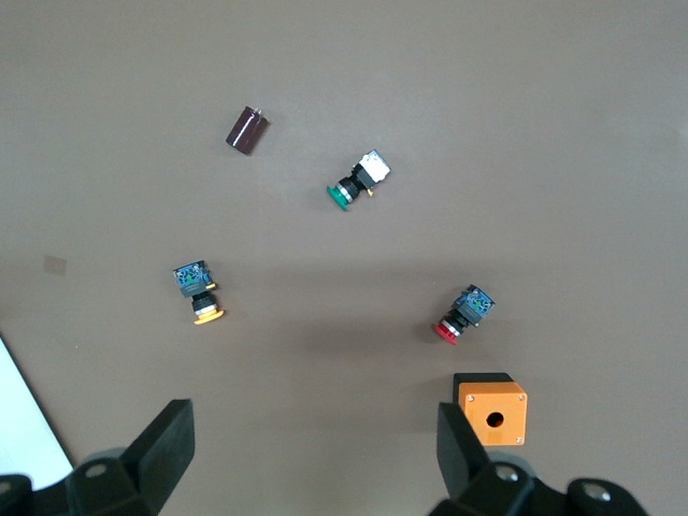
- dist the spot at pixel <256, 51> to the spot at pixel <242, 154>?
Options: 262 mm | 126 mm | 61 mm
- 126 mm
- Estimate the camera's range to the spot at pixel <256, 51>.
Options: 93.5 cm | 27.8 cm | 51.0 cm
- 51.0 cm
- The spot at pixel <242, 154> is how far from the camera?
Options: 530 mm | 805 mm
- 530 mm
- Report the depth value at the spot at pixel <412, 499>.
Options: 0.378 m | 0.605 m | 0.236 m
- 0.605 m
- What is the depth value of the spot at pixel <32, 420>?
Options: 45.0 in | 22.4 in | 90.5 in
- 22.4 in
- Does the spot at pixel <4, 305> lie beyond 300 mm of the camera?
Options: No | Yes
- Yes
